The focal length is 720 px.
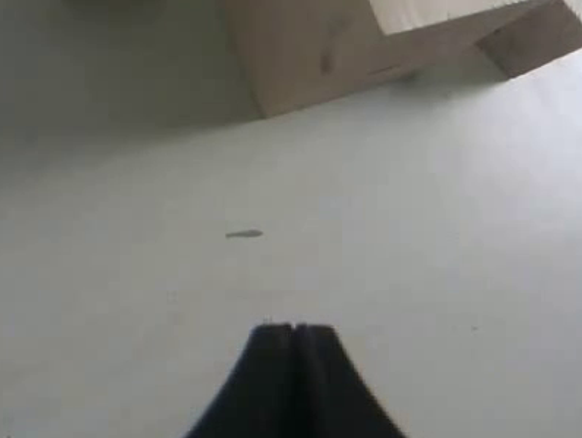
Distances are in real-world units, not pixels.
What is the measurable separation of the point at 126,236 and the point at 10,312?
1.62 inches

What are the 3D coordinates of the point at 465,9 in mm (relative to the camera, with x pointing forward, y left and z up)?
(211, -52, 62)

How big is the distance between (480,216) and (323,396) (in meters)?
0.227

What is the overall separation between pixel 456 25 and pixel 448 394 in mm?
141

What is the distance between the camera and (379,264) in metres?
0.278

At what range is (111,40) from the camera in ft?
0.800

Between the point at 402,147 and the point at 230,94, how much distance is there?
77 mm

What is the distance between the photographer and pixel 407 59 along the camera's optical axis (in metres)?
0.250

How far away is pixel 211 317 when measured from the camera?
0.244 meters

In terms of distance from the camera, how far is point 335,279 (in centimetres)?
26.8

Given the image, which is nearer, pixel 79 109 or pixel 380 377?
pixel 79 109

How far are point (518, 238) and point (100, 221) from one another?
0.179m

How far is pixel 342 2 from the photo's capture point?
0.205m

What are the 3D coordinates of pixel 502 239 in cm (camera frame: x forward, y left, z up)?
(30.8, -9.0, -0.9)

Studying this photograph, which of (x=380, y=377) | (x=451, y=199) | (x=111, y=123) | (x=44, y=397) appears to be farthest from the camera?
(x=451, y=199)

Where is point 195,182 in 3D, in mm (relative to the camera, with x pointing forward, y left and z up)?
(249, 33, 13)

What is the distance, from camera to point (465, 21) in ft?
0.719

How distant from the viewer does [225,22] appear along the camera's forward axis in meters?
0.265

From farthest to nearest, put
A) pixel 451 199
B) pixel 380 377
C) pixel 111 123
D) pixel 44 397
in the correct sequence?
1. pixel 451 199
2. pixel 380 377
3. pixel 111 123
4. pixel 44 397

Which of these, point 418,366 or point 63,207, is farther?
point 418,366

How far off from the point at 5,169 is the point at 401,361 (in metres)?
0.156

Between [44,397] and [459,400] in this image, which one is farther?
[459,400]

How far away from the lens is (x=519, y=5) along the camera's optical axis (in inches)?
9.03
